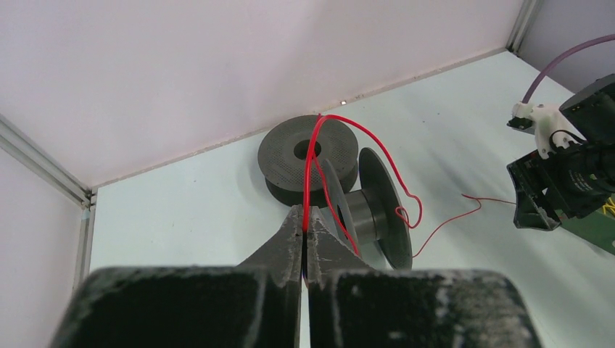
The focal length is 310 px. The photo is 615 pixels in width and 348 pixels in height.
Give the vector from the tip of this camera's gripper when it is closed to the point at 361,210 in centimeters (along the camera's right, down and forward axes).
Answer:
(7.4, 3.2, 29.0)

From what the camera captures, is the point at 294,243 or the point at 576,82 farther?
the point at 576,82

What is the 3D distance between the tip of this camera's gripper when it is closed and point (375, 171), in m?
0.31

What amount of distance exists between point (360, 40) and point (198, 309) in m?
0.75

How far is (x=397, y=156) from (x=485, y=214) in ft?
0.66

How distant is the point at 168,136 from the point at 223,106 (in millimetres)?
142

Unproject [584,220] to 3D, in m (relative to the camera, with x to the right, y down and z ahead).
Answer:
(0.434, 0.072, 0.488)

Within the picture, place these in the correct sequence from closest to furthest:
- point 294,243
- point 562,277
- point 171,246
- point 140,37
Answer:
point 294,243 < point 562,277 < point 140,37 < point 171,246

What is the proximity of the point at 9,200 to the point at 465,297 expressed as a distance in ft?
2.44

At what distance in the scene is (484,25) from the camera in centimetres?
79.1

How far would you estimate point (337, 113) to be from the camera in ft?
2.53

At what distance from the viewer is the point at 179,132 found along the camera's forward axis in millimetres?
703

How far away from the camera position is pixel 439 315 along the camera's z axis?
0.102ft

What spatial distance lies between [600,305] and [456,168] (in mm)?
298

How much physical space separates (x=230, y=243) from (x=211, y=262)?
0.05 metres

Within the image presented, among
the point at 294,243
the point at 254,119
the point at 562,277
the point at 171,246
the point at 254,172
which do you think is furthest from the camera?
the point at 254,119

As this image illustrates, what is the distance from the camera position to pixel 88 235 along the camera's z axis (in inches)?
25.44

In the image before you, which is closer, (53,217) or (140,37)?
(140,37)

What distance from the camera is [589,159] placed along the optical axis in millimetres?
352

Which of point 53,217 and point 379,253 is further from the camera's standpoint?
point 53,217

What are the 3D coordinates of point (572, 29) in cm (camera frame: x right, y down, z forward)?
(62.1, -34.3, 73.2)

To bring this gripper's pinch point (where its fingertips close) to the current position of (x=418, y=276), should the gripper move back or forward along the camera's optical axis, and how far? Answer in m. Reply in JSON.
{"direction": "back", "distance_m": 0.115}

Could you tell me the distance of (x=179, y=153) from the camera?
74.2 cm

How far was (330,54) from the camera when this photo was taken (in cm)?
69.9

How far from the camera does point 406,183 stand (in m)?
0.62

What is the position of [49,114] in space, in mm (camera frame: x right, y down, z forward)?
(-490, -112, 582)

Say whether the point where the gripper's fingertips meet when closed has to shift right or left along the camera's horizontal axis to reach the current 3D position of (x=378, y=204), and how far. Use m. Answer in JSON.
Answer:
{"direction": "right", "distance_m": 0.099}
